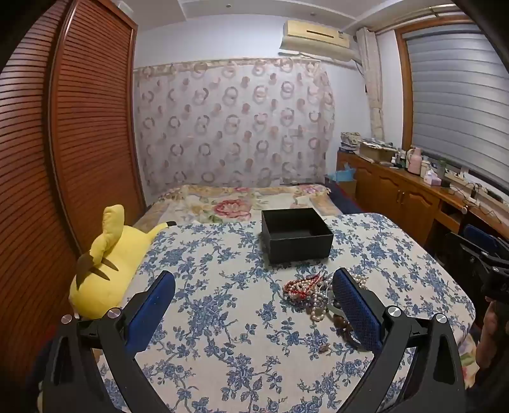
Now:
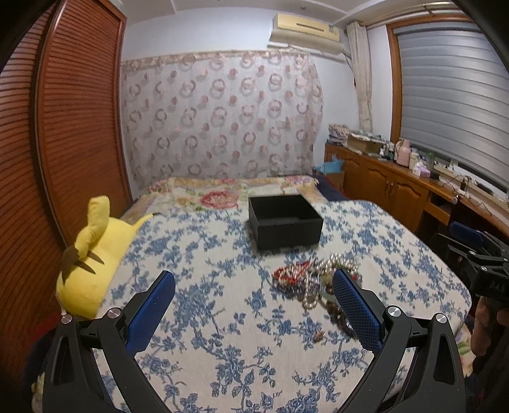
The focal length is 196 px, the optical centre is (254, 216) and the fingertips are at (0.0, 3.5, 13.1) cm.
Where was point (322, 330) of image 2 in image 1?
[327, 342]
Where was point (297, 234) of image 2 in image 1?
[308, 248]
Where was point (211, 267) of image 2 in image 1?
[225, 280]
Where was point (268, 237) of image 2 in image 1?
[280, 251]
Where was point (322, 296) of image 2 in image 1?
[330, 310]
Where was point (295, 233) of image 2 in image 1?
[306, 247]
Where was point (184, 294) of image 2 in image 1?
[198, 304]
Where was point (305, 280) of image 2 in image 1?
[314, 293]
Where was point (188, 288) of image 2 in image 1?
[202, 299]
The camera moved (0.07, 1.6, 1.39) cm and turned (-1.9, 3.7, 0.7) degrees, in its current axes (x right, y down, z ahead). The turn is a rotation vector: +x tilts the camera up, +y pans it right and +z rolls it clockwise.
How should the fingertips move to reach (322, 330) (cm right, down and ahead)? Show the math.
In image 1: (327, 342)
Lens distortion: too large to triangulate
Depth ≈ 21.2 cm
Right of the camera ≈ 8.8 cm
Down from the camera ≈ 14.9 cm
From the fingertips = (right, down, depth) − fingertips = (8.8, 14.9, 21.2) − (0.0, 3.5, 13.1) = (8.8, 11.4, 8.1) cm
Between the fingers? no
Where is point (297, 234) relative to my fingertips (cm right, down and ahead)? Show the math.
In image 1: (308, 248)
Lens distortion: small
Without the rotation = (308, 248) rotated by (1.9, -3.7, -0.7) degrees = (295, 240)
Disparity in y = 240 − 234 = 6 px, too small to triangulate
Depth ≈ 36.2 cm
Right of the camera ≈ 8.1 cm
Down from the camera ≈ 3.5 cm
From the fingertips = (right, down, depth) − fingertips = (8.1, 3.5, 36.2) − (0.0, 3.5, 13.1) = (8.1, 0.0, 23.1) cm
Between the fingers? no
